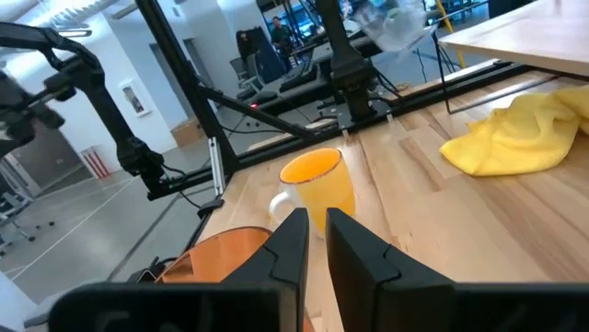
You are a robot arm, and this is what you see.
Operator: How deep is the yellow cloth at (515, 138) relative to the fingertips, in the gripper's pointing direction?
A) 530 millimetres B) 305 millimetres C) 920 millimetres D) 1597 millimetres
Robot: B) 305 millimetres
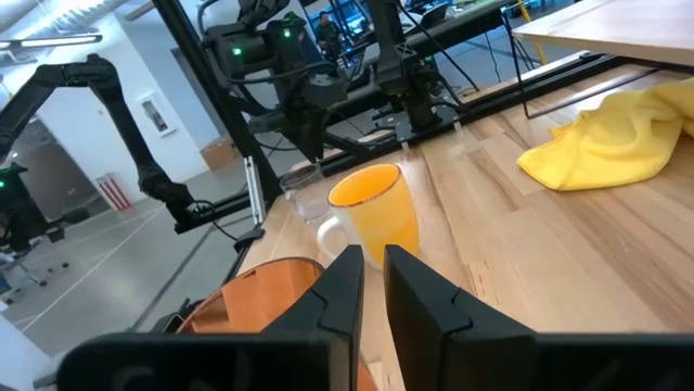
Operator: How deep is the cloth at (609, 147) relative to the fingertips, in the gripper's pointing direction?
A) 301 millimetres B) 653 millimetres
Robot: A) 301 millimetres
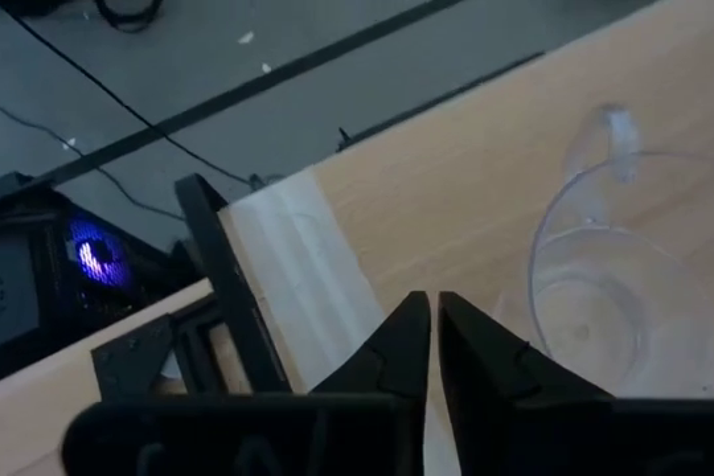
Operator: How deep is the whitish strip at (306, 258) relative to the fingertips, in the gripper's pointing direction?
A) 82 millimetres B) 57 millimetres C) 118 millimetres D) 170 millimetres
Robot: A) 82 millimetres
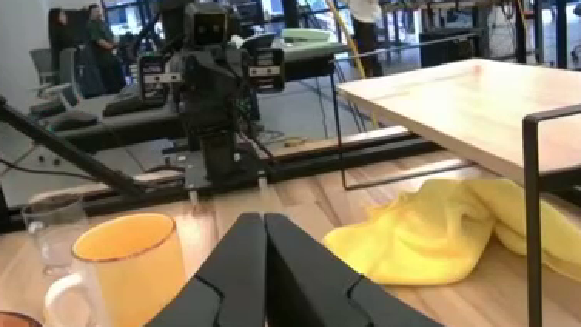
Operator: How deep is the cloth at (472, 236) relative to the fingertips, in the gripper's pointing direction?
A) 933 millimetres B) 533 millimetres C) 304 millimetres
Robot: C) 304 millimetres
